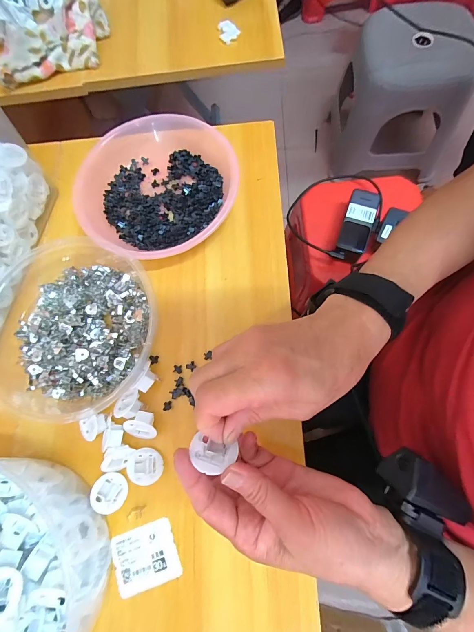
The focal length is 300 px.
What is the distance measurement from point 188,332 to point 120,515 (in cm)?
18.6

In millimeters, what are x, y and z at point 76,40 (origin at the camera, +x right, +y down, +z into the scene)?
(-231, -396, 431)

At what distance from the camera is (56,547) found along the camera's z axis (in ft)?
0.803

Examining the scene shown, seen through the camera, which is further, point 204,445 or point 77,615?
point 77,615

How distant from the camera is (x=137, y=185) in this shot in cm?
38.5

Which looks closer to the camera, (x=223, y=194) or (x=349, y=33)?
(x=223, y=194)

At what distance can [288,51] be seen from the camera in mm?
1014

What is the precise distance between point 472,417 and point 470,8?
109.9cm

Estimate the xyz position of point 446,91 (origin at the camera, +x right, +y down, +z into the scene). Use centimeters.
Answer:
(49.2, -52.6, 70.2)

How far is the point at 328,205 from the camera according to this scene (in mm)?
627

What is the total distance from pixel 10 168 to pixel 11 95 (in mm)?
224

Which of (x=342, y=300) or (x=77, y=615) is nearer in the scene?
(x=342, y=300)

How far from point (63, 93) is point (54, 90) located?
11 millimetres

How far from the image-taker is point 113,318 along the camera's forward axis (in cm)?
33.1

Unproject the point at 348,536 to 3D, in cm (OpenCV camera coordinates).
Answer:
(6.8, 13.4, 18.2)

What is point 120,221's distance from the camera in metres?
0.369

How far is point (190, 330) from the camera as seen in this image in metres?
0.333

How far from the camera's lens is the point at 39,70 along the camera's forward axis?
0.432 metres

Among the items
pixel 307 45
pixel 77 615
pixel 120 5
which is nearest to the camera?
pixel 77 615

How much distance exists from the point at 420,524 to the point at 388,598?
50 mm

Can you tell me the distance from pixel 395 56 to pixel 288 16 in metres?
0.666

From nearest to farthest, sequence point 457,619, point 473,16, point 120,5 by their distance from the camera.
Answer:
point 457,619 → point 120,5 → point 473,16

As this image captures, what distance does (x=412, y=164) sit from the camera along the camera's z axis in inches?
34.00
